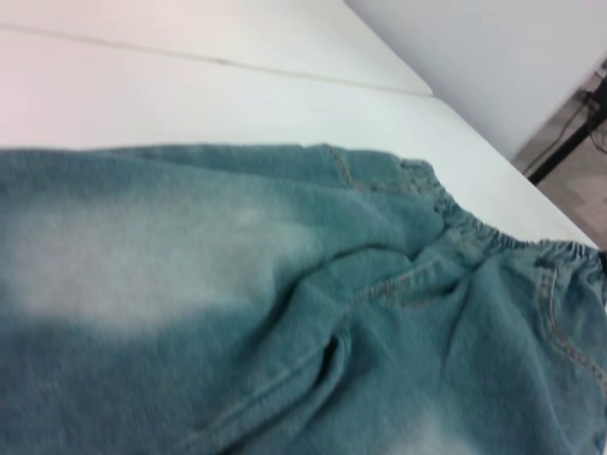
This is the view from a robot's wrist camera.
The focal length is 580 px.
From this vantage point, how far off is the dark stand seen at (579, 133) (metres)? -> Around 1.501 m.
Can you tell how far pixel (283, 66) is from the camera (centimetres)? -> Estimated at 63.0 cm.
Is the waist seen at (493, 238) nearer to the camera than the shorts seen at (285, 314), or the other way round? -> That's the shorts.
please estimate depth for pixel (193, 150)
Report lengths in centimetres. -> I'd say 39.0 cm.
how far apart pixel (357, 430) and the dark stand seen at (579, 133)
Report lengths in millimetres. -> 1442 mm
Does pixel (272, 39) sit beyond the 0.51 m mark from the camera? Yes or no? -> Yes
